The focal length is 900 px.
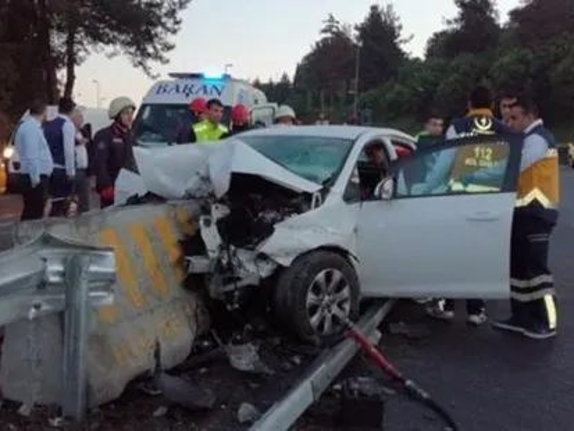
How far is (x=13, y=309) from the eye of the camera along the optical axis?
3.67 metres

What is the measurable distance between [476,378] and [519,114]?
8.16ft

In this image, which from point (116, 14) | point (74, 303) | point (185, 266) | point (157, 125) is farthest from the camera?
point (116, 14)

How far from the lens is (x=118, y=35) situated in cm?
3599

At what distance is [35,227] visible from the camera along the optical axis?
168 inches

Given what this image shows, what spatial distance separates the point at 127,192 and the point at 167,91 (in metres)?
10.1

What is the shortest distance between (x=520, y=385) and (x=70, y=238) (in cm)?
282

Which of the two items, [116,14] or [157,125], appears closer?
[157,125]

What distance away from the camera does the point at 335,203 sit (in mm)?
6288

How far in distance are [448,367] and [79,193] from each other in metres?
6.45

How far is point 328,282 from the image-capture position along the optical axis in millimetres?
6039

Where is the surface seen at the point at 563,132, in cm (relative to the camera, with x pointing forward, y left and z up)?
(6767, -2083, 623)

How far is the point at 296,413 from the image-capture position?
425 cm

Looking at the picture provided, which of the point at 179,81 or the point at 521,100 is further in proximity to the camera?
the point at 179,81

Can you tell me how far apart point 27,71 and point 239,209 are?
31.4 metres

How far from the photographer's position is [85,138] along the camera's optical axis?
1178 cm

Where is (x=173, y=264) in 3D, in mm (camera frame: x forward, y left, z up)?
(5485, 690, -299)

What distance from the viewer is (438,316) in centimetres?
741

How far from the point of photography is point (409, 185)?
658 centimetres

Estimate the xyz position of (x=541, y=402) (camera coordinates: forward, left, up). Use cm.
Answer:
(508, -144, -106)

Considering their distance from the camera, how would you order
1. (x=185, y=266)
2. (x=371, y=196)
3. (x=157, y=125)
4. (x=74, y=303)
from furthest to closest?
(x=157, y=125) > (x=371, y=196) > (x=185, y=266) > (x=74, y=303)

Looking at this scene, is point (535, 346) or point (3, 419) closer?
point (3, 419)

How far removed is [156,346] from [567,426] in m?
2.23
